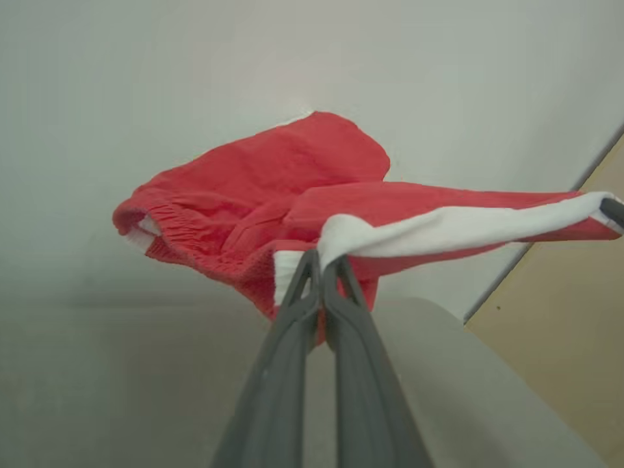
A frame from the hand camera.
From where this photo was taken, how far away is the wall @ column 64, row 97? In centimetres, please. 27.4
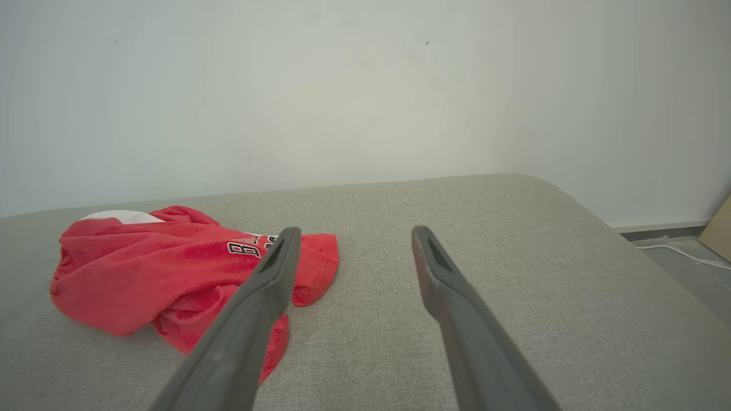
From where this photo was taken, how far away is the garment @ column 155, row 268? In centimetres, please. 20.6
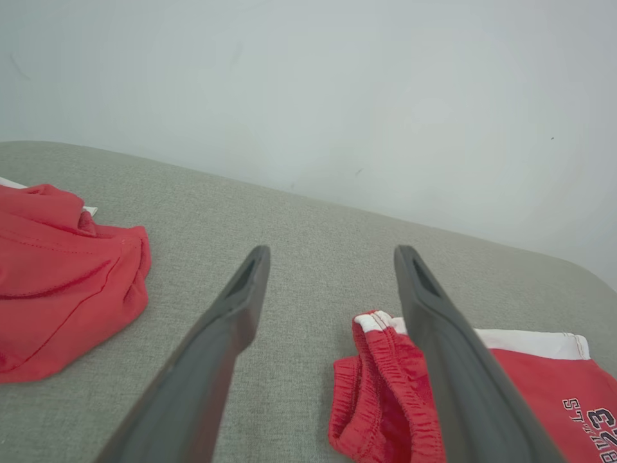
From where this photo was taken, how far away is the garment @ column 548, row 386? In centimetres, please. 26.8
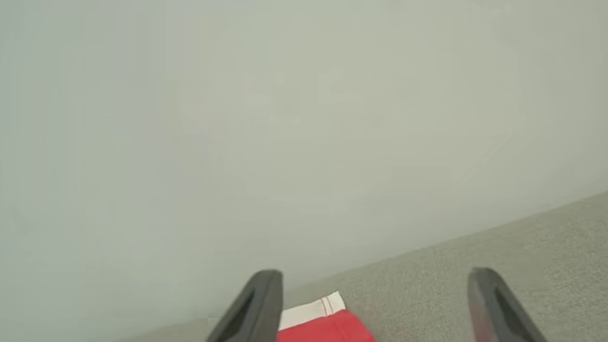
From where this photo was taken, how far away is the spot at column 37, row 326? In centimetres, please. 72.5
